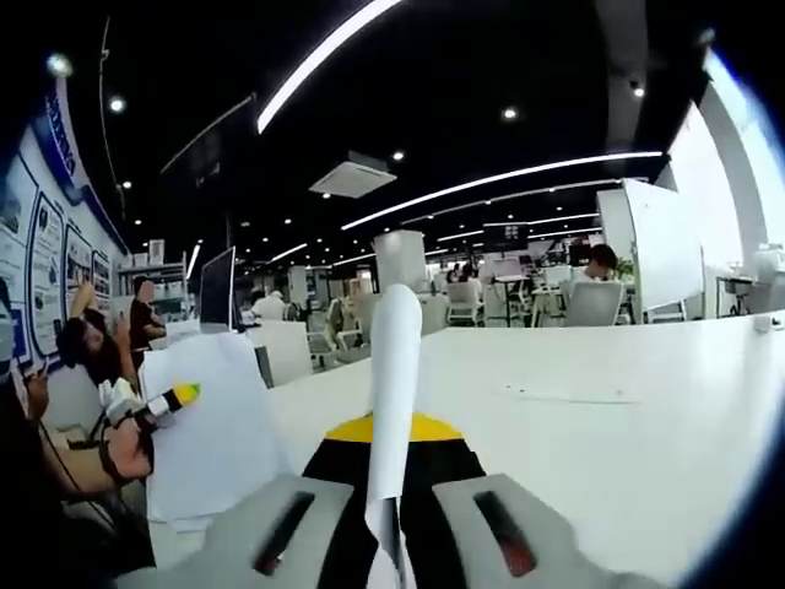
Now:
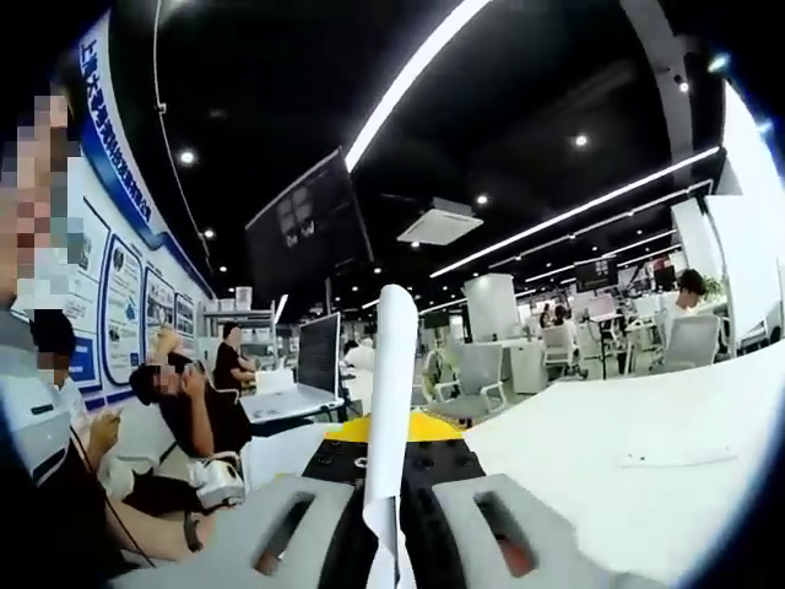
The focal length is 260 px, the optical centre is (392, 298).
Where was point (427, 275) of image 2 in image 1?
[337, 227]
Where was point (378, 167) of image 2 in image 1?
[298, 117]
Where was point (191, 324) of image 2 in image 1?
[107, 284]
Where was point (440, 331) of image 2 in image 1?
[350, 285]
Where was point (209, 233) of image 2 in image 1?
[127, 184]
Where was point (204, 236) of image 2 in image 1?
[122, 187]
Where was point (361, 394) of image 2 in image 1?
[264, 341]
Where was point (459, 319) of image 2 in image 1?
[368, 273]
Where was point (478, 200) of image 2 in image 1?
[395, 156]
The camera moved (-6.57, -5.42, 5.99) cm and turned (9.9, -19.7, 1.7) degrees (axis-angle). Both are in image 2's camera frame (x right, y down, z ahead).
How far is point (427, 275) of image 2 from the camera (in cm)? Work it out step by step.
Same point in image 1: (337, 227)
Lens distortion: small
Corrected for the turn = (337, 227) rotated by (-9.9, 19.7, -1.7) degrees = (427, 275)
Parallax in x = 427 - 427 = 0 px, too small to triangulate
Estimated depth: about 533.9 cm
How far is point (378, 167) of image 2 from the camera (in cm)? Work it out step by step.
Same point in image 1: (298, 117)
Lens distortion: too large to triangulate
Estimated depth: about 257.7 cm
